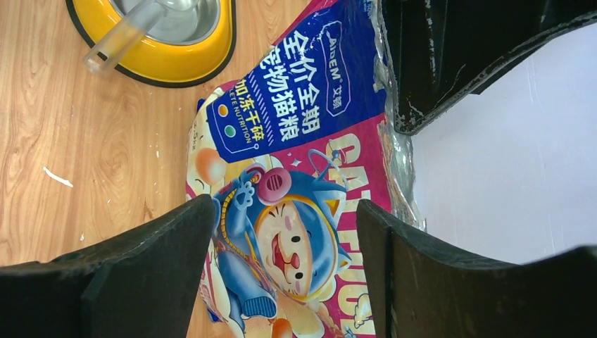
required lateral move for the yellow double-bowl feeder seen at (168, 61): left
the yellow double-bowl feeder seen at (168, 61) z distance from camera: 386 mm
